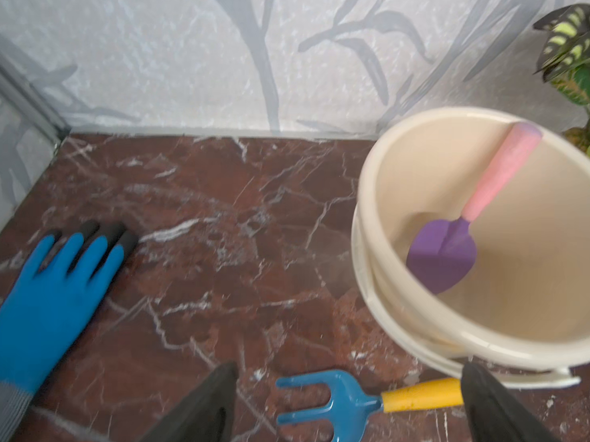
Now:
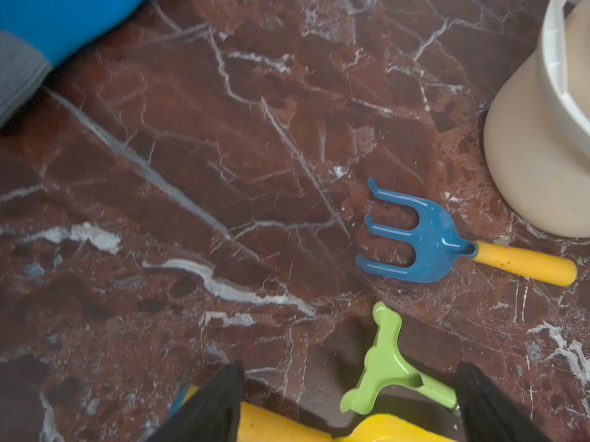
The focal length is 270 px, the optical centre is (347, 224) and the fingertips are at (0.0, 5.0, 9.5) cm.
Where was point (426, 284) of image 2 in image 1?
out of view
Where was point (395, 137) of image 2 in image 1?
[301, 321]
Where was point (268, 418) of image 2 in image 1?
out of view
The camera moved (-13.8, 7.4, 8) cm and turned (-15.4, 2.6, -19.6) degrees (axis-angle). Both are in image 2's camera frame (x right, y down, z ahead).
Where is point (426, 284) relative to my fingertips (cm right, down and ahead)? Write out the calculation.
Same point in image 1: out of view, so can't triangulate
Depth ≈ 23.7 cm
Right of the camera ≈ 6.9 cm
Down from the camera ≈ 5.0 cm
From the fingertips = (right, down, depth) - fingertips = (6.9, 5.0, 23.7) - (0.0, 5.0, 9.5) = (6.9, 0.0, 14.2) cm
Is that point where the fingertips would close? no
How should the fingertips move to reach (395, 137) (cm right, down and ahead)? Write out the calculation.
Same point in image 1: (301, 321)
Lens distortion: small
Corrected for the turn = (301, 321) rotated by (15.4, -2.6, 19.6) degrees = (274, 225)
Parallax in x = 274 - 395 = -121 px
Pixels from centre = 274 - 347 = -73 px
Depth = (focal length · move right - pixels from centre · move ahead) / parallax = (270 · (-13.8) - (-73) · 8) / (-121) = (-3726 - (-584)) / (-121) = -3142 / (-121) = 26.0 cm
Right of the camera ≈ 4.6 cm
Down from the camera ≈ -7.8 cm
From the fingertips = (right, down, depth) - fingertips = (4.6, -7.8, 26.0) - (0.0, 5.0, 9.5) = (4.6, -12.8, 16.5) cm
Is that point where the fingertips would close? no
